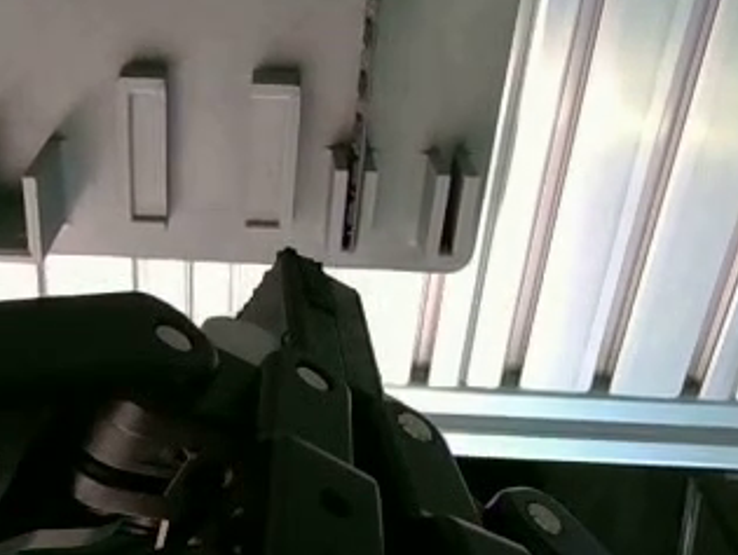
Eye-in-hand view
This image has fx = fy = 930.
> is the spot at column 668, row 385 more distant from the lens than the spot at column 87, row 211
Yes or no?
Yes
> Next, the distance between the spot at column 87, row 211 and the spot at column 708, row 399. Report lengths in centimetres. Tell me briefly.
Estimated: 27.8 centimetres.
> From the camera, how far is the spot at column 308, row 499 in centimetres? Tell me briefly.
Depth: 9.4 centimetres.
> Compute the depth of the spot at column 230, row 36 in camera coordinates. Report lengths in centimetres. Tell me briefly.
The spot at column 230, row 36 sits about 33.1 centimetres away.
